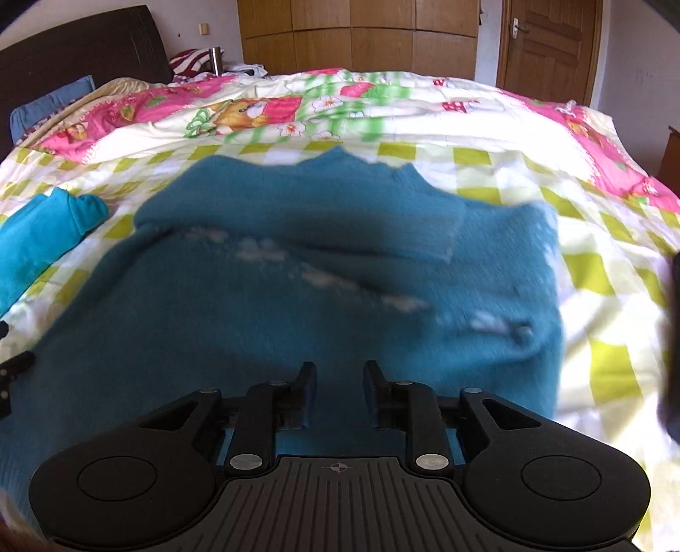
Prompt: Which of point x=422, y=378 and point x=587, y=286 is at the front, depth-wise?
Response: point x=422, y=378

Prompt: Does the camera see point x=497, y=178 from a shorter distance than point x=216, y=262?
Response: no

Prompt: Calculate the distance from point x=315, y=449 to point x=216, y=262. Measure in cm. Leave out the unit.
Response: 18.9

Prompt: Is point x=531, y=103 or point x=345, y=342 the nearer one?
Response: point x=345, y=342

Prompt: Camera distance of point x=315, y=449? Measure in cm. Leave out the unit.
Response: 16.1

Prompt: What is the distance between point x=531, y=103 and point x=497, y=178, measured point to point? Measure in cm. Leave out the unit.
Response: 68.4

